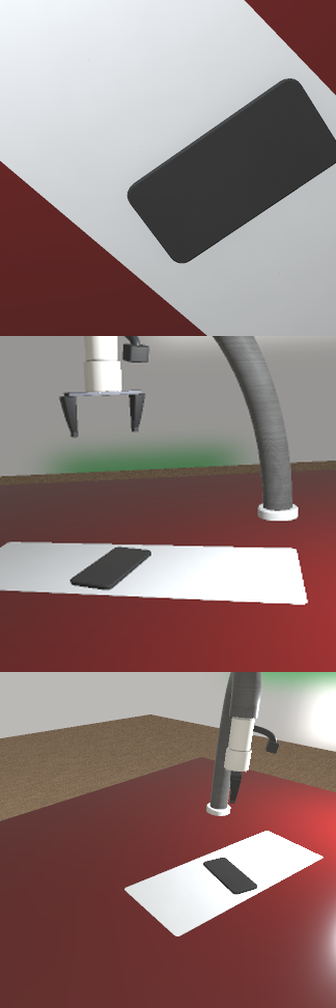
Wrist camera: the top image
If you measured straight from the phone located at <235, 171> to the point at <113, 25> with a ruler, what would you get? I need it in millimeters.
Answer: 142 mm
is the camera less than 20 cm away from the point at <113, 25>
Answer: no
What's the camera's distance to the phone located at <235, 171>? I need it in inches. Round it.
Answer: 13 in
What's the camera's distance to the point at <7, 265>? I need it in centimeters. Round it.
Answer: 36 cm
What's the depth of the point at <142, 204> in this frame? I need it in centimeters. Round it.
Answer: 34 cm
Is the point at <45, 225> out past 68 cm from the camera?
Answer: no
